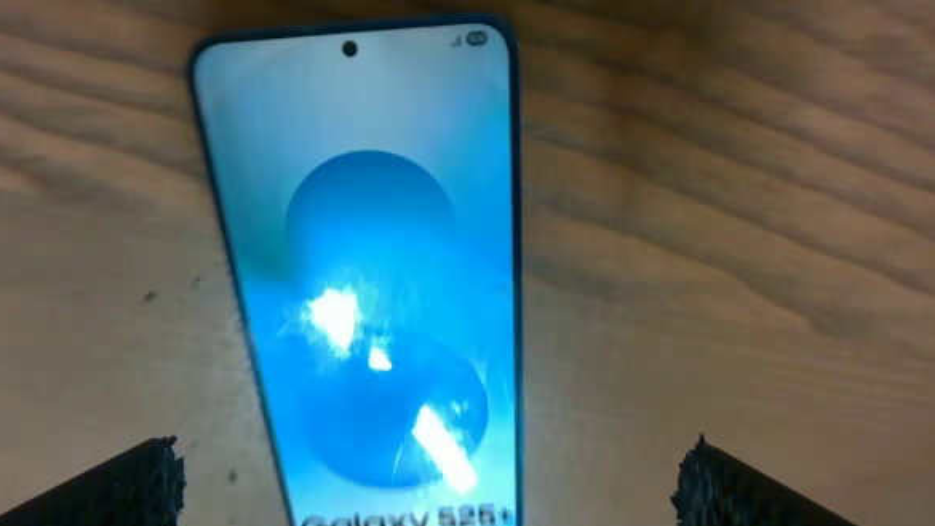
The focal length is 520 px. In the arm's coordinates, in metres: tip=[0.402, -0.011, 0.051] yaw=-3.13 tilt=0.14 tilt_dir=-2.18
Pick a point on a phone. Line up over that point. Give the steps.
Phone: pixel (357, 114)
Going straight down, the gripper lands at: (415, 347)
Error right in the image: about -0.013 m
Error up in the image: about 0.061 m
Image right, in the arm's axes = (cos(yaw), sin(yaw)) = (cos(-3.13), sin(-3.13)) = (-1.000, -0.012)
Image up, in the arm's axes = (-sin(yaw), cos(yaw)) = (0.012, -1.000)
Move = error right * image right + error up * image up = -0.013 * (-1.000, -0.012) + 0.061 * (0.012, -1.000) = (0.014, -0.061) m
Goal = tip + move = (0.402, -0.011) + (0.014, -0.061) = (0.416, -0.072) m
Distance to move = sqrt(0.014^2 + (-0.061)^2) = 0.063 m
Already lined up (within 0.02 m)? 0.063 >= 0.02, so no
